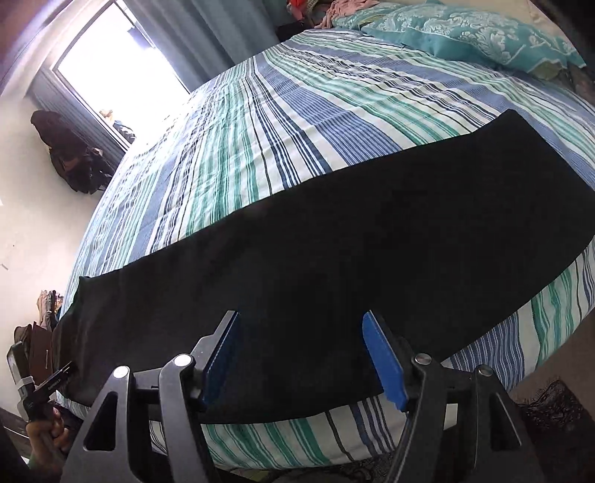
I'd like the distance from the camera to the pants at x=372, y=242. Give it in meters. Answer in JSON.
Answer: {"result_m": 0.134}
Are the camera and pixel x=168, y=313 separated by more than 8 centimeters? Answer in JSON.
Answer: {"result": true}
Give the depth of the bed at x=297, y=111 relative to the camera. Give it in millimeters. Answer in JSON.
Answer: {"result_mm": 319}
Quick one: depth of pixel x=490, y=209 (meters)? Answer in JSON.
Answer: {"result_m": 0.111}
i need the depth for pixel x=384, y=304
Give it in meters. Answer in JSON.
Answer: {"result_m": 0.118}
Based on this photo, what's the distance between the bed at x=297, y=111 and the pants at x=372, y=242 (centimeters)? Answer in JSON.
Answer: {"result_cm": 29.5}
